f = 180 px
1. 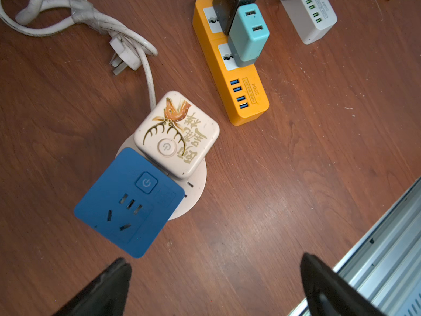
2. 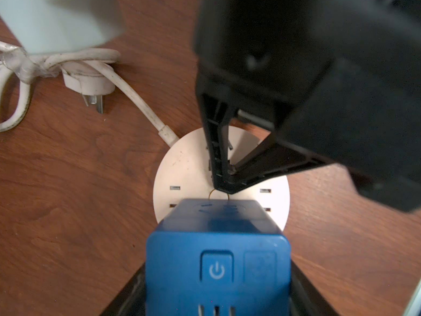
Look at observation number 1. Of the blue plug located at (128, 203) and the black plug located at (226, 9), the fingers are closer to the blue plug.
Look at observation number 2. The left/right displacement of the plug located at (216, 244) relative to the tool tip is 0.001 metres left.
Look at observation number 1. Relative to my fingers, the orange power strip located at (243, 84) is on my right.
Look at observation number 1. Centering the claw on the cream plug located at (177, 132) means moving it 0.034 metres left and 0.036 metres up.
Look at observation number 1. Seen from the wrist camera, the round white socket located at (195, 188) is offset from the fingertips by 0.027 metres left.
